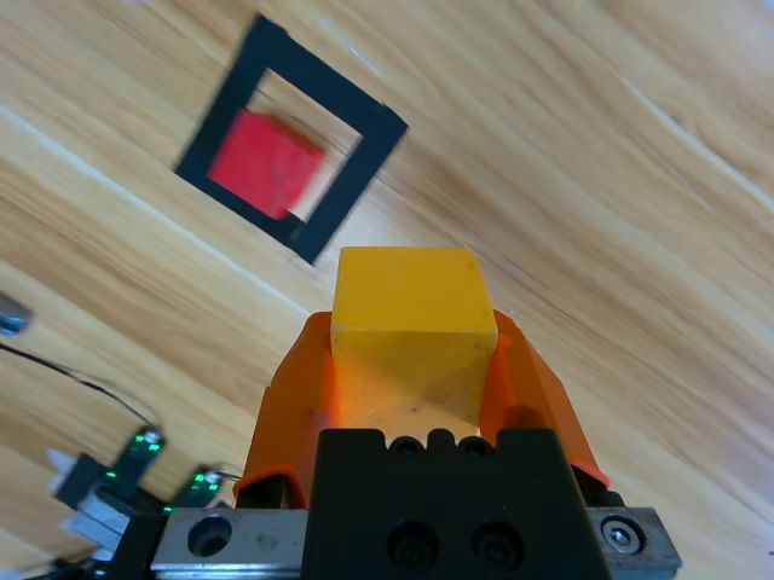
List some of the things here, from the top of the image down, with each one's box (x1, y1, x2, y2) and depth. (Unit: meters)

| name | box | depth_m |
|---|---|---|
| black square frame | [175, 14, 408, 263] | 0.259 |
| red cube | [208, 110, 324, 219] | 0.253 |

